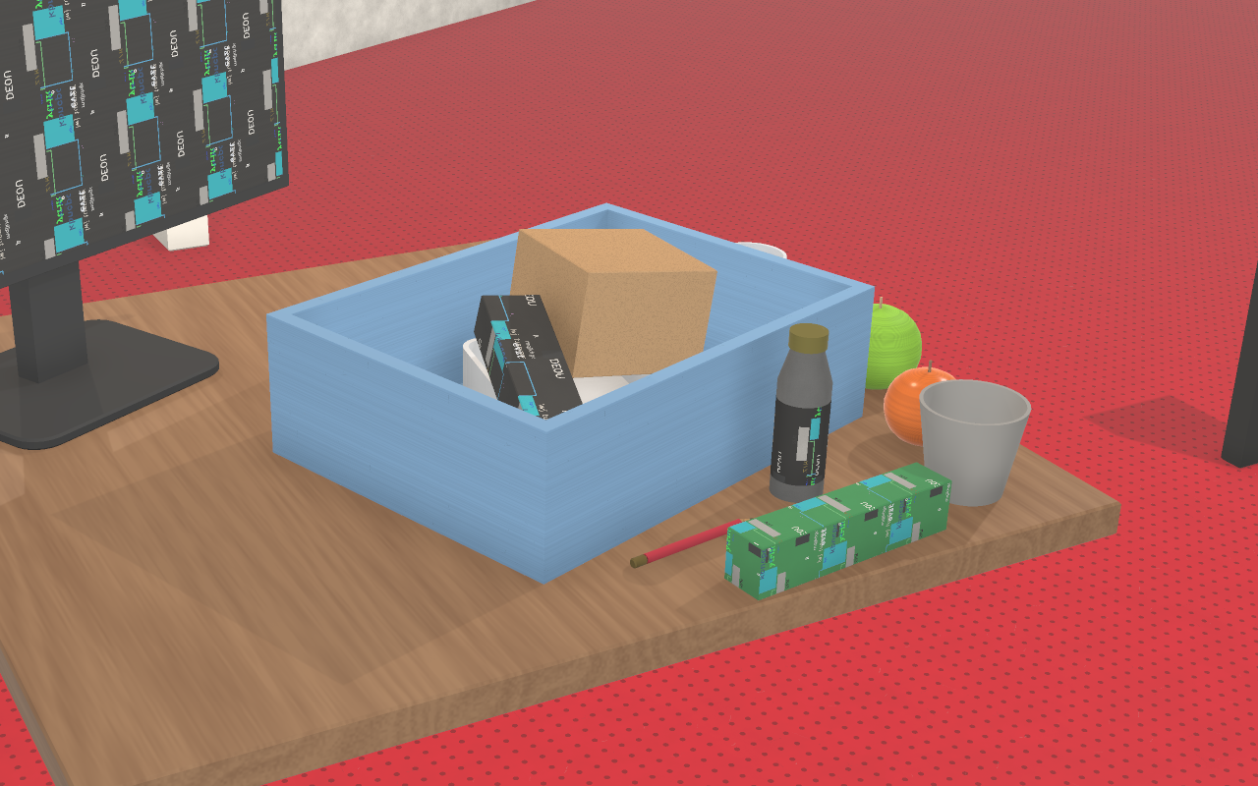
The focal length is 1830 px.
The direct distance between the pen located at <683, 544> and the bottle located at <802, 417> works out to 0.5 feet.
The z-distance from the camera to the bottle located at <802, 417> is 4.6 feet.
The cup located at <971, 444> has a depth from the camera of 4.6 feet.
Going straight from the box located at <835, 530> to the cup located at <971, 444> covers 0.5 feet.
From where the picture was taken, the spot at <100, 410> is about 5.0 feet away.
